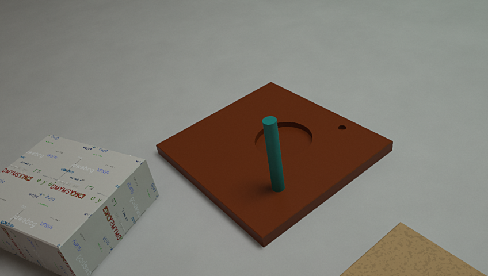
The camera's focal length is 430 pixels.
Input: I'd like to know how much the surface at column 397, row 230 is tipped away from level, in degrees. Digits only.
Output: 1
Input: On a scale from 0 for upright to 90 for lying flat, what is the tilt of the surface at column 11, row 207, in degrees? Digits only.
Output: 90
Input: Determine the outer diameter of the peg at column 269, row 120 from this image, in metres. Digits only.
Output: 0.01
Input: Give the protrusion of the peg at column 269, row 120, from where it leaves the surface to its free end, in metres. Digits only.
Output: 0.06
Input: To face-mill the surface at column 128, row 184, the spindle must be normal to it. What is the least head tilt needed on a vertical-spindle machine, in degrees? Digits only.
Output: 90
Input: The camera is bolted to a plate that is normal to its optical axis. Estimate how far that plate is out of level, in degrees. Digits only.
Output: 53
